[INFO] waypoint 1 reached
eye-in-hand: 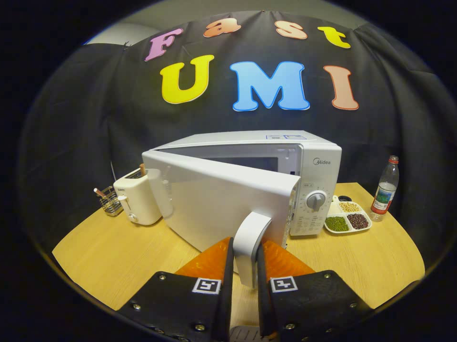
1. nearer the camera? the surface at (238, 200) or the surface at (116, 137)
The surface at (238, 200)
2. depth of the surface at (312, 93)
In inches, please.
21.2 in
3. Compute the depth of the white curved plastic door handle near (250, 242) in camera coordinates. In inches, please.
4.3 in
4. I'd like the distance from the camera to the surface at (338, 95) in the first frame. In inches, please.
19.5 in
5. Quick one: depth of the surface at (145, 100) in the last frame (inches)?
27.3 in
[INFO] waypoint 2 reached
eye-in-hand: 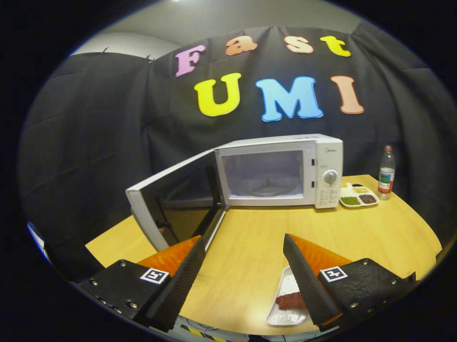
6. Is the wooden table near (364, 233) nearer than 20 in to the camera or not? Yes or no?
Yes
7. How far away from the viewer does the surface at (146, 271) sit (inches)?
2.7 in
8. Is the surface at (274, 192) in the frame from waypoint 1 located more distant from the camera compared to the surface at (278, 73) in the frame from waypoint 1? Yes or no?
No
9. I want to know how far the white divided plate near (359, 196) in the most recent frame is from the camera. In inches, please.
15.5 in
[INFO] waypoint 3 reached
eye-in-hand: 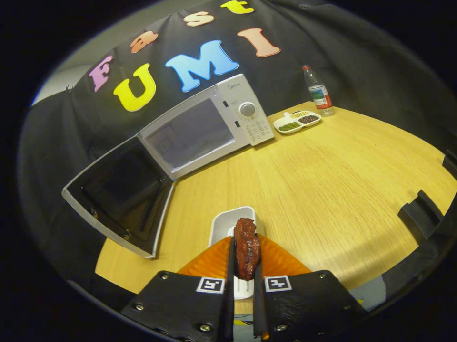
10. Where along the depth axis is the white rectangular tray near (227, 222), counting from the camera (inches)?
9.0 in
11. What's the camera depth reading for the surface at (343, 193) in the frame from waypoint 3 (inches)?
7.1 in
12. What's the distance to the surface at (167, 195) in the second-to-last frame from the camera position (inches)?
9.5 in
